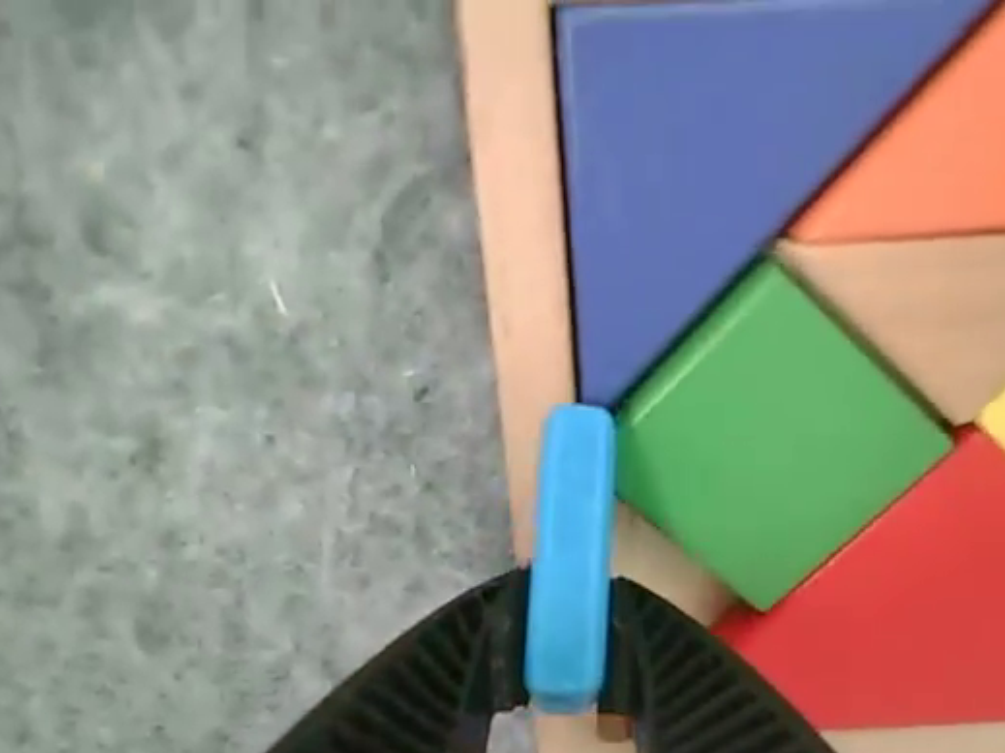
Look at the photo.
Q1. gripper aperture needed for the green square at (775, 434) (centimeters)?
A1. It's about 3.7 cm across.

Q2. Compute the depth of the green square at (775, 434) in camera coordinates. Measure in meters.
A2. Depth: 0.119 m.

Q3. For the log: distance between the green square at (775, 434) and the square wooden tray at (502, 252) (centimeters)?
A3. approx 4.3 cm

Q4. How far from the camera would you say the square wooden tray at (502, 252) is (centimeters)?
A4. Looks like 10.9 cm.

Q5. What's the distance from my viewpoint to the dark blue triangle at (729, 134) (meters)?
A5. 0.105 m, roughly.

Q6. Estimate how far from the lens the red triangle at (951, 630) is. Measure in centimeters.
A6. 13.2 cm or so.

